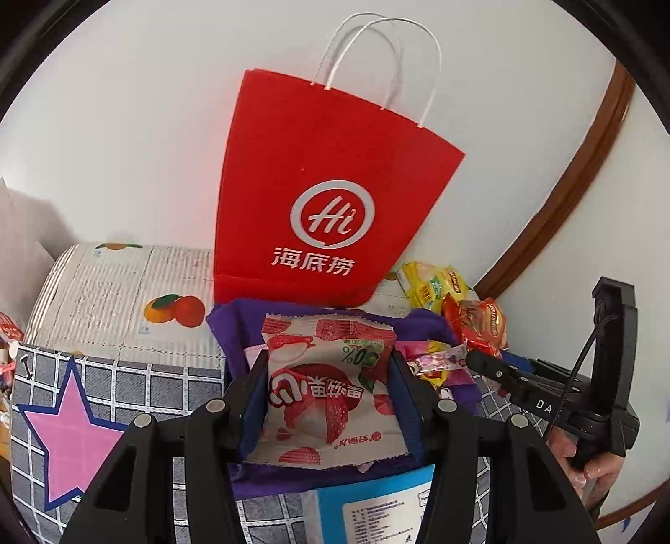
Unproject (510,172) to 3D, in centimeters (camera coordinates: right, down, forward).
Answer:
(35.1, -23.2, 37.5)

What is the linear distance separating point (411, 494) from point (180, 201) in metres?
0.43

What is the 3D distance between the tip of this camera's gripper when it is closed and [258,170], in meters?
0.16

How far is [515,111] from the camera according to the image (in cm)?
26.5

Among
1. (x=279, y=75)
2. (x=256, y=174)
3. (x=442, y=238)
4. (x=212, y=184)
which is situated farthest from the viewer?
(x=442, y=238)

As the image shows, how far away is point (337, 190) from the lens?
0.22 m

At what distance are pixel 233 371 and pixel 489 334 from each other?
1.414 ft

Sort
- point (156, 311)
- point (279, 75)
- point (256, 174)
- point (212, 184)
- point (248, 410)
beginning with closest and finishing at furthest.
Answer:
point (248, 410)
point (279, 75)
point (256, 174)
point (156, 311)
point (212, 184)

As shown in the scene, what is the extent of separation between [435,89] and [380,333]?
13.11 inches

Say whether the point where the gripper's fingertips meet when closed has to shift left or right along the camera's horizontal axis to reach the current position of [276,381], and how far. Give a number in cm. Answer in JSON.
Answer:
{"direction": "left", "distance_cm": 2.1}

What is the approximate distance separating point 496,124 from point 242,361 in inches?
19.75

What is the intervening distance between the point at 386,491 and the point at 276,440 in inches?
6.41

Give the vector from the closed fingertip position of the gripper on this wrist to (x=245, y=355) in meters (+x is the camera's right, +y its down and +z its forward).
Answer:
(-0.091, 0.034, 0.131)

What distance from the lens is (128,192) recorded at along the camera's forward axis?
0.25 meters

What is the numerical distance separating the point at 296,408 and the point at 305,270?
22.0 cm

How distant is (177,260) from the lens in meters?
0.33

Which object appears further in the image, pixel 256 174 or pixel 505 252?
pixel 505 252

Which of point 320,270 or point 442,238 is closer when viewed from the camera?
point 320,270

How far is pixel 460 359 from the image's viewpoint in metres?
0.28

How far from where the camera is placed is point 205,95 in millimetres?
198

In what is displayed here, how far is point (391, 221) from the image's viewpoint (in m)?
0.27

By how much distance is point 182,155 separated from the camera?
247mm

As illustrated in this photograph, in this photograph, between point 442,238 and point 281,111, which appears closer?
point 281,111

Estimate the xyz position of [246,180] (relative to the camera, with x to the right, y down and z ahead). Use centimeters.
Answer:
(-7.2, -9.5, 19.9)

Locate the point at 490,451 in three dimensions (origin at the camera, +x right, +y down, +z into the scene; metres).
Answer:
(0.053, 0.053, 0.060)

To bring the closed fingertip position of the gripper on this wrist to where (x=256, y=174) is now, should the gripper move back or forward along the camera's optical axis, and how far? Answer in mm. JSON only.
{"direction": "forward", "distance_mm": 66}

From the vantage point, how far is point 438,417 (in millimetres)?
71
